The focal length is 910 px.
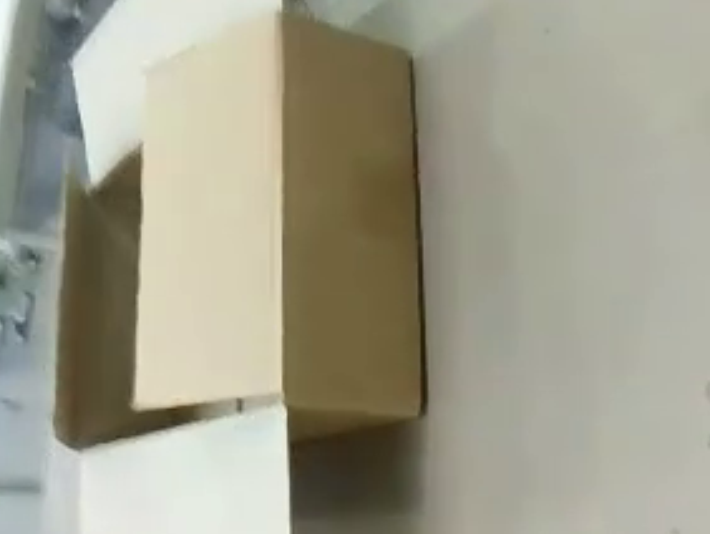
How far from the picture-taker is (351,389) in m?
0.51

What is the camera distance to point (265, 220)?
510mm

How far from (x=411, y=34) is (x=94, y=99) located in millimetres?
340

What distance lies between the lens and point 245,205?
52.4 cm

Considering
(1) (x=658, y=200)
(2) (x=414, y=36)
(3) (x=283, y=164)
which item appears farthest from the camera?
(2) (x=414, y=36)

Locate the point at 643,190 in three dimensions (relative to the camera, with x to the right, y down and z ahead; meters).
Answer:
(0.142, -0.039, 0.433)

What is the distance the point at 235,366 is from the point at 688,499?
0.826 feet

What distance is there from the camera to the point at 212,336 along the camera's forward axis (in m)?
0.52

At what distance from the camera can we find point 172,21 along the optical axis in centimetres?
68.0

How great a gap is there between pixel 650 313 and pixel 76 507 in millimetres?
804

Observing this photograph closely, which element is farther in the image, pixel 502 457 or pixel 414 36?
pixel 414 36

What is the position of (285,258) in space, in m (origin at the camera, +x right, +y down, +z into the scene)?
(-0.038, -0.005, 0.501)

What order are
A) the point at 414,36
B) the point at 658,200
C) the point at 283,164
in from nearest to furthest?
the point at 658,200 < the point at 283,164 < the point at 414,36

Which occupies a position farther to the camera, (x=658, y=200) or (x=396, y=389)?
(x=396, y=389)

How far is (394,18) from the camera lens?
2.078ft

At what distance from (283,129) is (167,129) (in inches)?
4.11

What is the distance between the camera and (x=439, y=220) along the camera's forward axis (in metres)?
0.56

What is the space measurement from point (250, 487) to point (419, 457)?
0.10m

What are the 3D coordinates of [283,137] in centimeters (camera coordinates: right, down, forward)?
(-4.1, -7.4, 51.9)

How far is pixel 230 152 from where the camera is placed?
1.777 ft

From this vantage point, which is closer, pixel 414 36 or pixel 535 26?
pixel 535 26

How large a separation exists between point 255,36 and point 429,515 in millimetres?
308

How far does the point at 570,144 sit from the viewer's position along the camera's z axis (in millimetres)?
478
